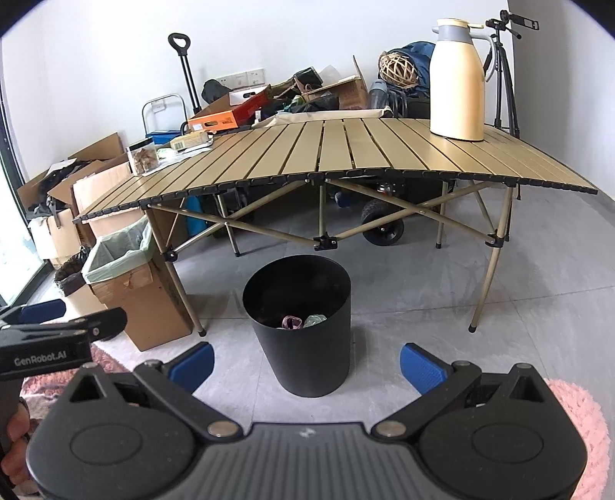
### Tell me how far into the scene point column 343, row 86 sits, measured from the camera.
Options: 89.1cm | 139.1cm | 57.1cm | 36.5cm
89.1cm

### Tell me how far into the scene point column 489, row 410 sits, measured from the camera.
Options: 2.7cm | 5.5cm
5.5cm

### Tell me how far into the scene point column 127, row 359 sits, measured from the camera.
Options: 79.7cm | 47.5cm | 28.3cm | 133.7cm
79.7cm

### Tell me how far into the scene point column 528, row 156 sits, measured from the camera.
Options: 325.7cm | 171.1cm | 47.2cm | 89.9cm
47.2cm

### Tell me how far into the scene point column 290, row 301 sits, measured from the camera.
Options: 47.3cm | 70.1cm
70.1cm

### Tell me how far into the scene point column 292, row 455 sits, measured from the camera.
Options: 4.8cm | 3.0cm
4.8cm

